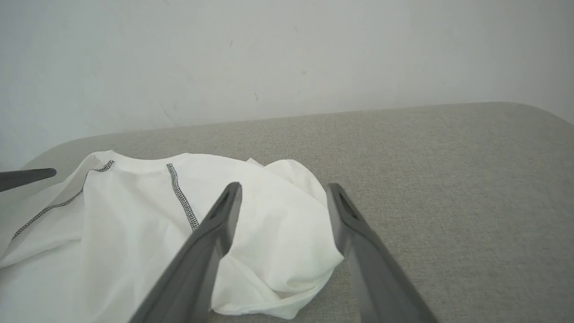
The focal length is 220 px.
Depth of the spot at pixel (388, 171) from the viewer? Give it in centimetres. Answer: 27 cm
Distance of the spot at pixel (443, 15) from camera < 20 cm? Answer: nope
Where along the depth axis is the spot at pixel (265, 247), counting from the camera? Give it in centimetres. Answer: 19 cm
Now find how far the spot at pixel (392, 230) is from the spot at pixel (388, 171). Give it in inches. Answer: 3 in
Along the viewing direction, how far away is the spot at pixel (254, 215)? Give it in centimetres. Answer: 21 cm
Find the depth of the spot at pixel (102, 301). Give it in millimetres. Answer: 186 mm
